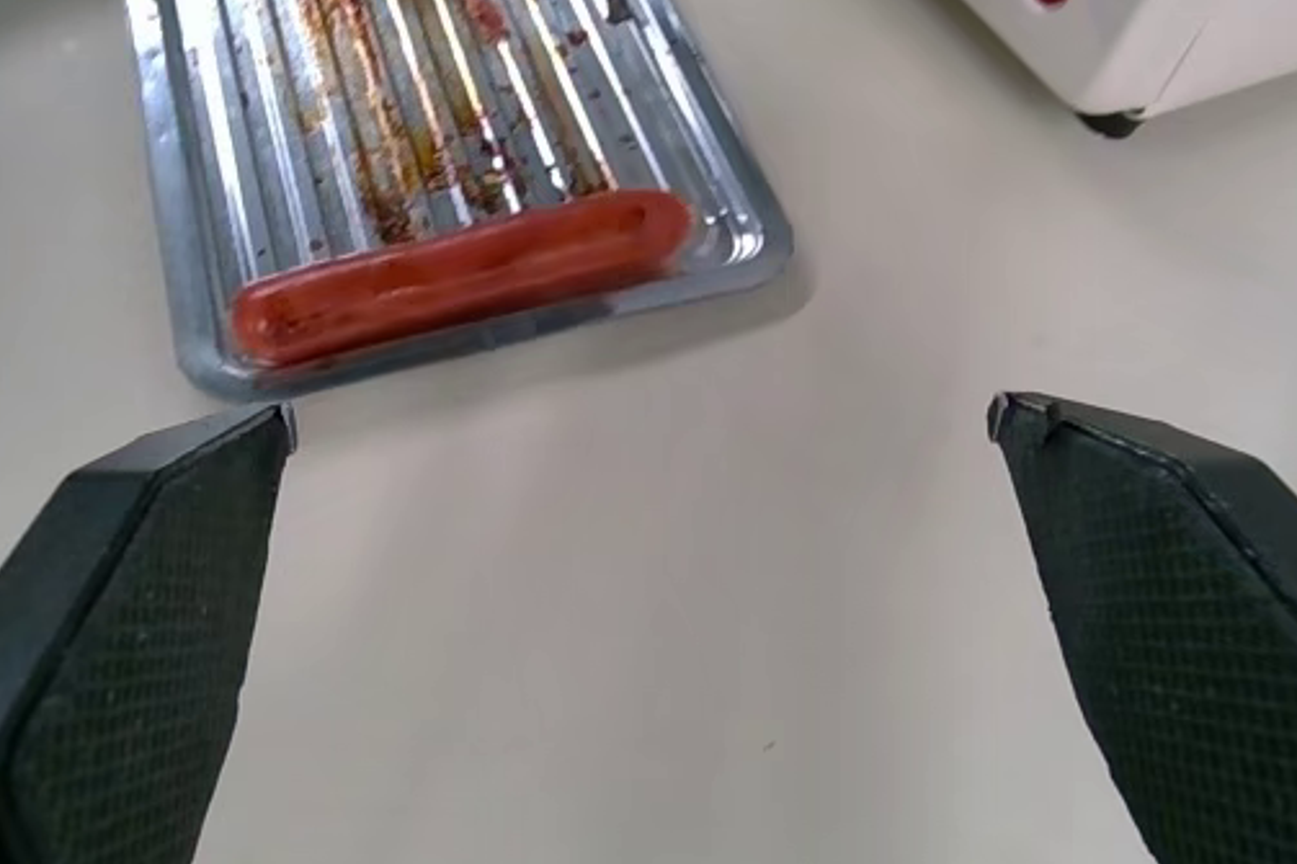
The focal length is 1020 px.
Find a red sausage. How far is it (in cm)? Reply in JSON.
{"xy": [604, 243], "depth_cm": 22.9}
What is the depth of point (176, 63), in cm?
25.7
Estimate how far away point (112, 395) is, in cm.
21.0
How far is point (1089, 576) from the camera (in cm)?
8.5
